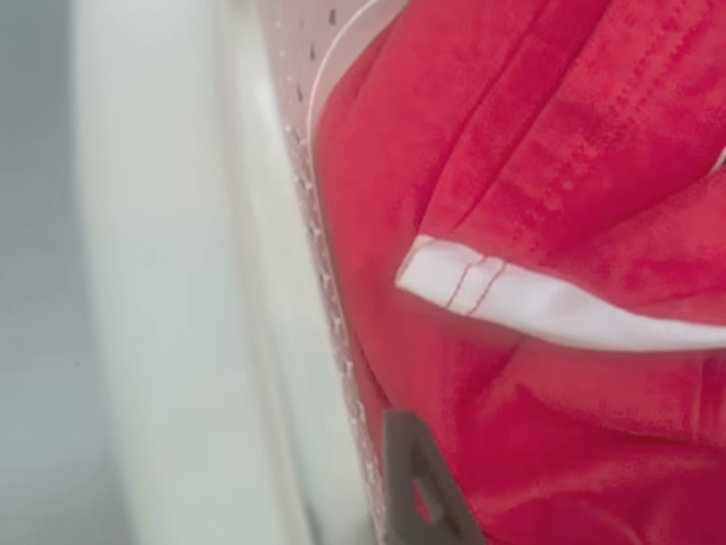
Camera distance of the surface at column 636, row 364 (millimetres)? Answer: Estimated at 159 millimetres.
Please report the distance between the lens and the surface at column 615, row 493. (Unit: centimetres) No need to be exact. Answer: Maybe 16 centimetres.
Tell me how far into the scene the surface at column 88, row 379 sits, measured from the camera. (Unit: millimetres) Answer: The surface at column 88, row 379 sits about 194 millimetres away.
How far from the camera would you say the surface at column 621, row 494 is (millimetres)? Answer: About 163 millimetres.
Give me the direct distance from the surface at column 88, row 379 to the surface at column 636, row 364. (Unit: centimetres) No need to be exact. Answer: ~14 centimetres
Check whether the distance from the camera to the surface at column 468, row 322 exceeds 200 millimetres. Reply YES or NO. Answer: NO.
